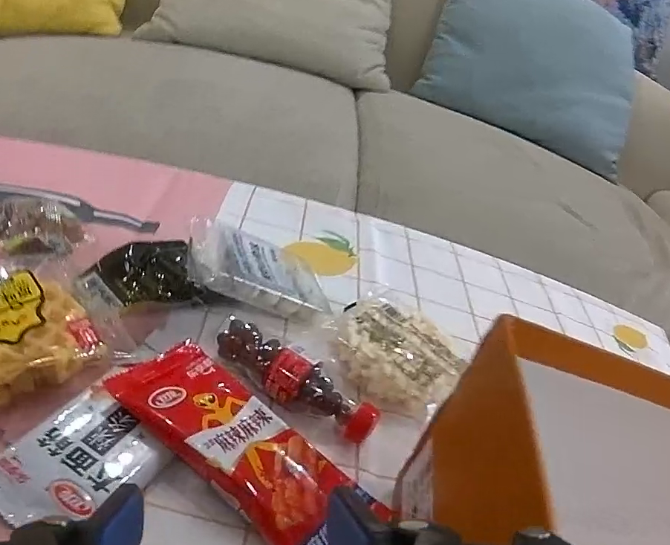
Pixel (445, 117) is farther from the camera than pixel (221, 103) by 245 millimeters.
